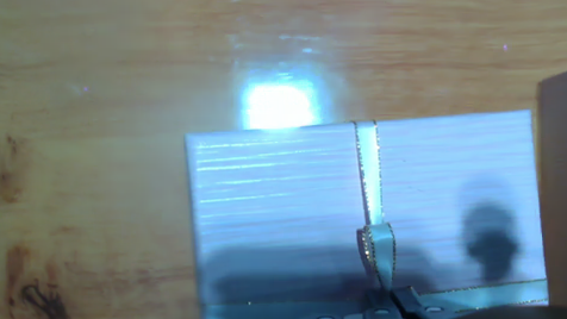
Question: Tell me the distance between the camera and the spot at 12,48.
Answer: ~0.338 metres.

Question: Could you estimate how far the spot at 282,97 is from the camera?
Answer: ~0.344 metres.

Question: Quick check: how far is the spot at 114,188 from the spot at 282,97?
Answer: ~0.119 metres.

